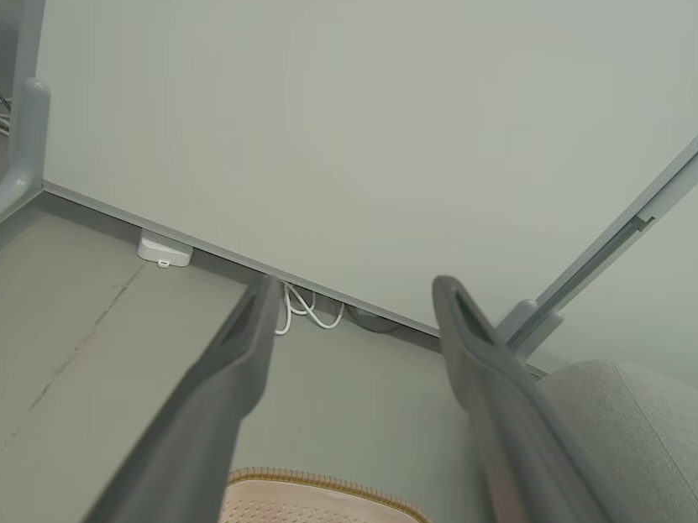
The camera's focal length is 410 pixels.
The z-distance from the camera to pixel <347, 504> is 0.459 m.
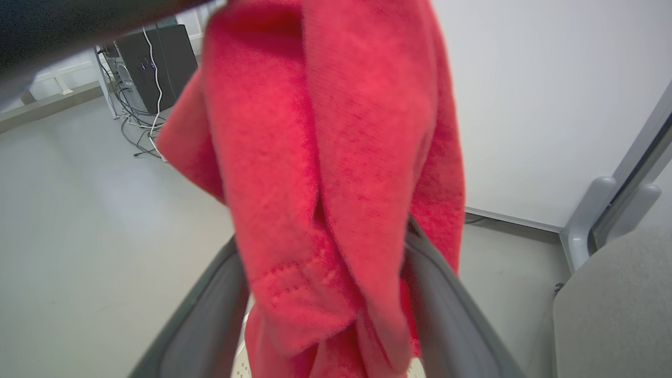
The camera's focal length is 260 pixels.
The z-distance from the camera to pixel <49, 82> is 1.787 m.
